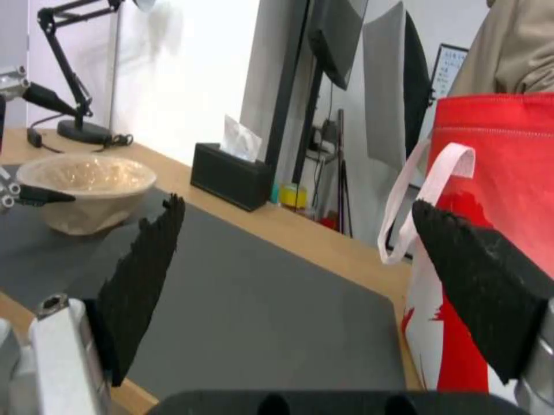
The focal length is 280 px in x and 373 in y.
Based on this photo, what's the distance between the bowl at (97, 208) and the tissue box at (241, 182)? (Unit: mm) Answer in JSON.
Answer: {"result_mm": 388}
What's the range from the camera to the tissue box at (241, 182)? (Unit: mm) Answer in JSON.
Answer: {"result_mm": 758}
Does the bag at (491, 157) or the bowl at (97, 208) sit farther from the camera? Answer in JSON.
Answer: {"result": "bowl"}
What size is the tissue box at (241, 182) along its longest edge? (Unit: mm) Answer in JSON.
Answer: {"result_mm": 230}
